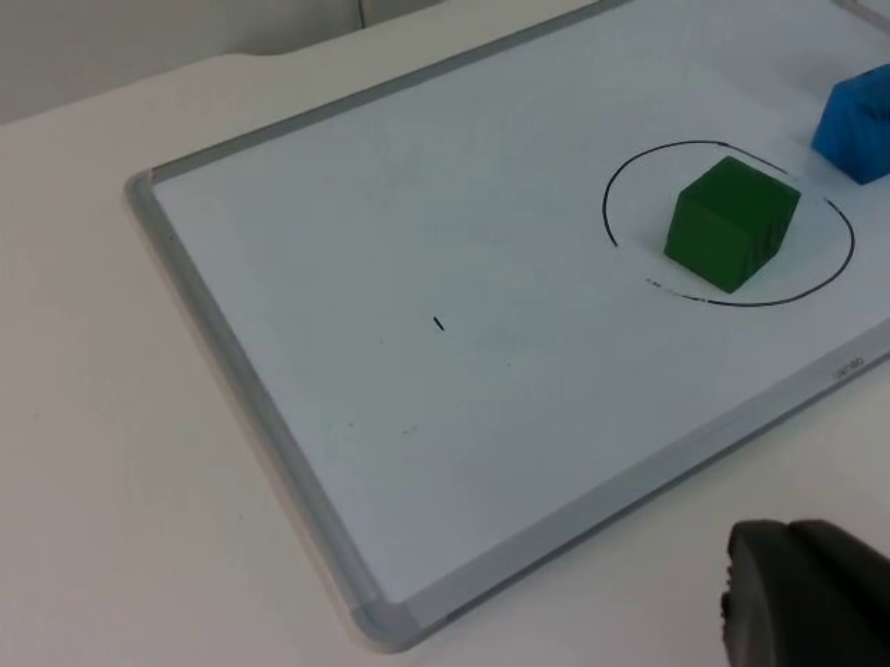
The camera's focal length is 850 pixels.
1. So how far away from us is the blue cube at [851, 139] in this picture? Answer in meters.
0.561 m
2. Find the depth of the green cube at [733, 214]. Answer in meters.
0.484 m
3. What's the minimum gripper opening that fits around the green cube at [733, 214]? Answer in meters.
0.069 m
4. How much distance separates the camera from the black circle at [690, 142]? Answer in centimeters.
60.4 cm
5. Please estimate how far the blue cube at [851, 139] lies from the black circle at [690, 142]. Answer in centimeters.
10.2 cm
